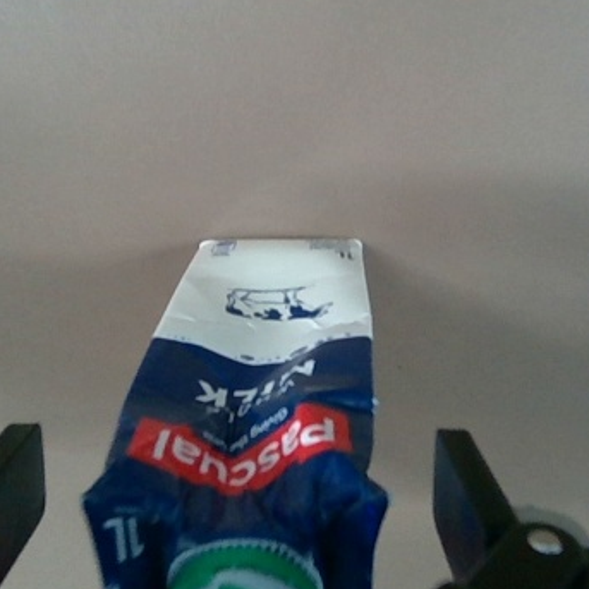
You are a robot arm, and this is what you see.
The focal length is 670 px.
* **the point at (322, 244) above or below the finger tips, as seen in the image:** Above.
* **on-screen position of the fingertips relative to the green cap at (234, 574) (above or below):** Above.
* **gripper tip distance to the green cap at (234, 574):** 0.05 metres.
